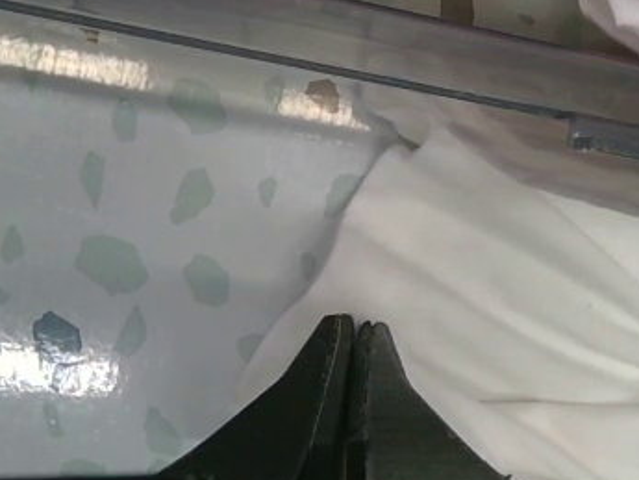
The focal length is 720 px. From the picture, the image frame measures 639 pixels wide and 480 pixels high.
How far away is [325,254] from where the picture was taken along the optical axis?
216 millimetres

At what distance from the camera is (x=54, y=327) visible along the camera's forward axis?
0.209 meters

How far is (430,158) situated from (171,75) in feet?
0.253

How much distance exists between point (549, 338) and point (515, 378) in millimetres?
17

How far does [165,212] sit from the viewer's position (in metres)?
0.209

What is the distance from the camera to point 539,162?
15.3cm

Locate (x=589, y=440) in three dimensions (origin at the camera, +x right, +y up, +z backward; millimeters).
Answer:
(90, -67, -234)

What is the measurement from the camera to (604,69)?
0.131 meters

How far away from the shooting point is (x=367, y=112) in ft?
0.696

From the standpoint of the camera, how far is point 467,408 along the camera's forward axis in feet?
0.740

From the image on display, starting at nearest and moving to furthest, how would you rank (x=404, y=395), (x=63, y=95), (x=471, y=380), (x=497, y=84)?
(x=404, y=395), (x=497, y=84), (x=63, y=95), (x=471, y=380)

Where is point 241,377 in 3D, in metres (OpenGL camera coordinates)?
(-0.022, -0.040, -0.217)

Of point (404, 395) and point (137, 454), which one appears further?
point (137, 454)

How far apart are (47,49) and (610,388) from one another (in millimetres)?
201

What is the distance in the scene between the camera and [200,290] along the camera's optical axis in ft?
0.698

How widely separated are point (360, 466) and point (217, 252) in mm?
140

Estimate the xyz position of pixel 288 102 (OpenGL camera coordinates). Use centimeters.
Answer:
(-0.9, 4.0, -21.0)

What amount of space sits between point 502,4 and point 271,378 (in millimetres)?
133

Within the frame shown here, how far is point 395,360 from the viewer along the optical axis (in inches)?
4.50

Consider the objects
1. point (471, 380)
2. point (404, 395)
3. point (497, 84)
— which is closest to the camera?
point (404, 395)

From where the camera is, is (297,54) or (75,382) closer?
(297,54)

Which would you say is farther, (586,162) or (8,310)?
(8,310)

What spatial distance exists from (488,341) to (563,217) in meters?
0.046
